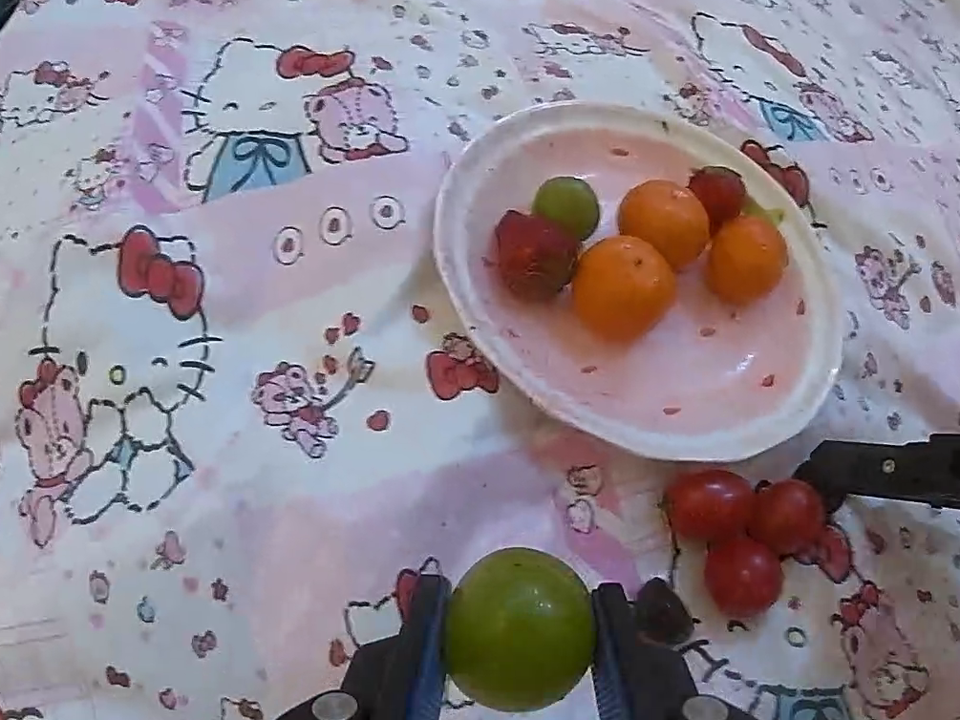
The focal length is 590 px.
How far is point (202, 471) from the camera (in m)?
0.188
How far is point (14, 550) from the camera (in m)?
0.157
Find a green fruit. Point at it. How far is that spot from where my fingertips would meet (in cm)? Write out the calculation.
Where the fingertips would meet: at (515, 603), depth ~ 13.1 cm
Green fruit: at (518, 642), depth ~ 10.0 cm
Forward = object depth - fingertip depth = 10.0 - 13.1 = -3.1 cm
Right of the fingertips ~ 0.0 cm
Down from the fingertips ~ -0.1 cm
Straight-line distance = sqrt(forward**2 + right**2 + down**2) = sqrt((-3.1)**2 + 0.0**2 + (-0.1)**2) = 3.1 cm
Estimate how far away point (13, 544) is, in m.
0.159
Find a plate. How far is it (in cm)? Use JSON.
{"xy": [636, 433], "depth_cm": 21.8}
